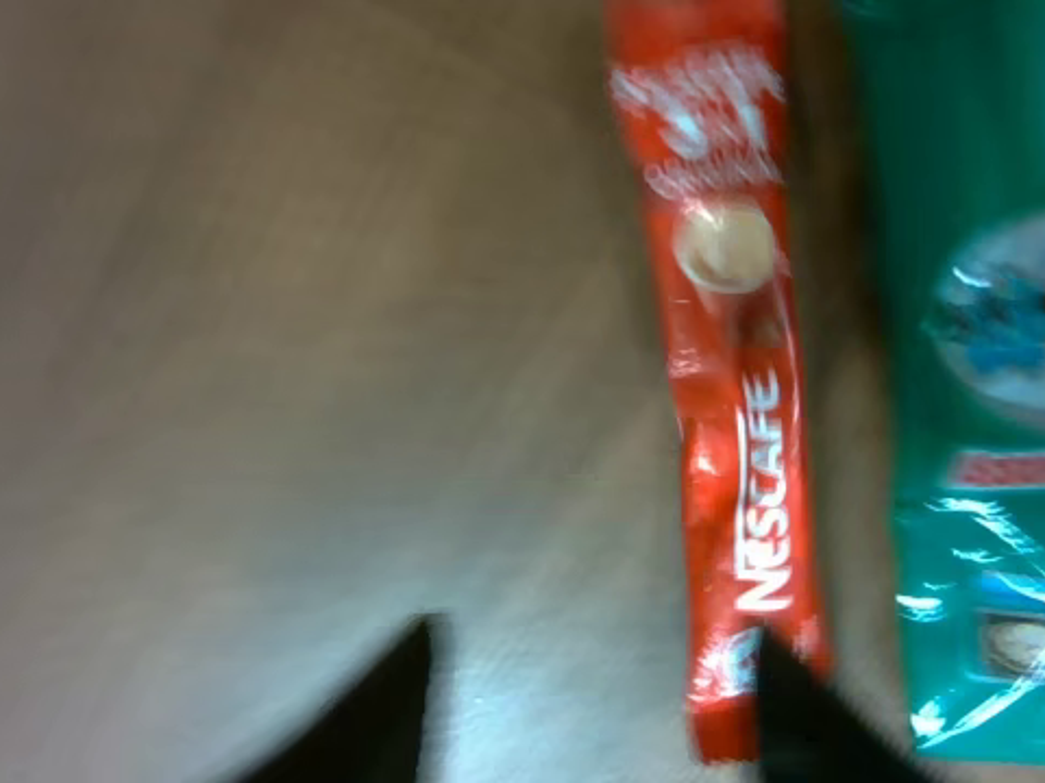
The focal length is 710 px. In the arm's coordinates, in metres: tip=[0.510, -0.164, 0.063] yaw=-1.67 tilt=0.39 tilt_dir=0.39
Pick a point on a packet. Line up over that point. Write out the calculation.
Packet: pixel (697, 51)
Where the gripper would land: (651, 514)
Gap right in the picture ≈ 0.009 m
Gap up in the picture ≈ 0.096 m
Picture right, in the arm's axes = (cos(yaw), sin(yaw)) = (cos(-1.67), sin(-1.67)) = (-0.099, -0.995)
Picture up, in the arm's axes = (-sin(yaw), cos(yaw)) = (0.995, -0.099)
Move = gap right * picture right + gap up * picture up = 0.009 * (-0.099, -0.995) + 0.096 * (0.995, -0.099) = (0.095, -0.018) m
New position = tip + move = (0.510, -0.164) + (0.095, -0.018) = (0.605, -0.182) m
Distance to move = sqrt(0.095^2 + (-0.018)^2) = 0.097 m
Already lined up (within 0.02 m)? 0.097 >= 0.02, so no
